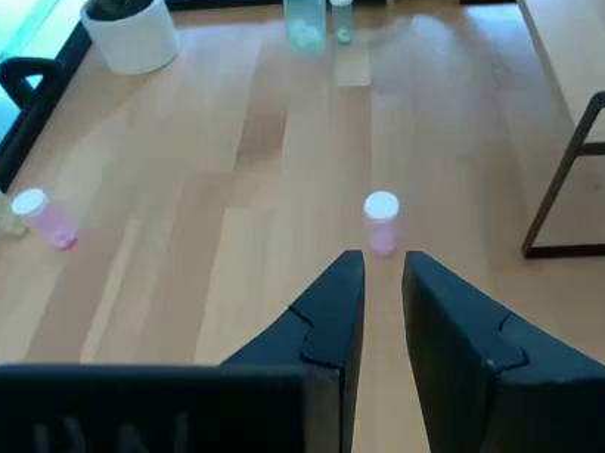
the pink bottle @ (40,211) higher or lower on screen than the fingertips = higher
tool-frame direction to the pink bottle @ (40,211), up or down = down
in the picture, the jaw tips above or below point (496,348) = above
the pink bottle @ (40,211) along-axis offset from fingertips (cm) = 28
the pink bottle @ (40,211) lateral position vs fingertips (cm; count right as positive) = -27
